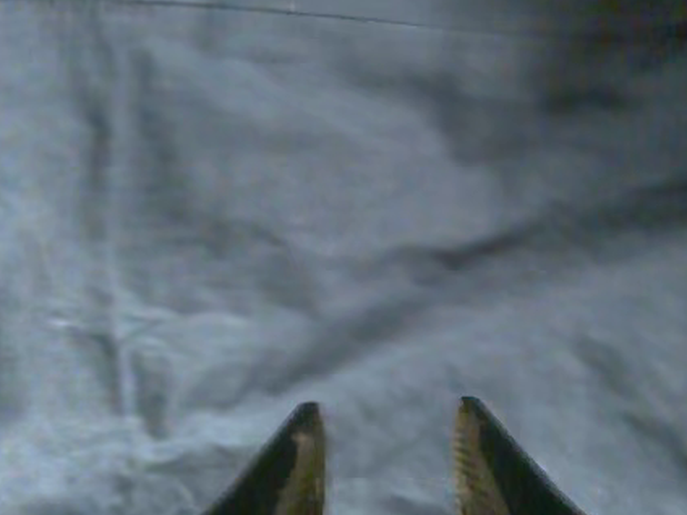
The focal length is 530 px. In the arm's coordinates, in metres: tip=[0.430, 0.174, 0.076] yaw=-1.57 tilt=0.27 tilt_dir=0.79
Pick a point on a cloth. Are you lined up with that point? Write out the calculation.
Cloth: pixel (375, 187)
Where the gripper would land: (436, 295)
Gap right in the image ≈ -0.021 m
Gap up in the image ≈ 0.035 m
Image right, in the arm's axes = (cos(yaw), sin(yaw)) = (cos(-1.57), sin(-1.57)) = (0.001, -1.000)
Image up, in the arm's axes = (-sin(yaw), cos(yaw)) = (1.000, 0.001)
Move = gap right × image right + gap up × image up = -0.021 × (0.001, -1.000) + 0.035 × (1.000, 0.001) = (0.035, 0.021) m
Goal = tip + move = (0.430, 0.174) + (0.035, 0.021) = (0.465, 0.195) m
Distance to move = √(0.035² + 0.021²) = 0.041 m
Lined up (within 0.02 m)? 0.041 ≥ 0.02, so no
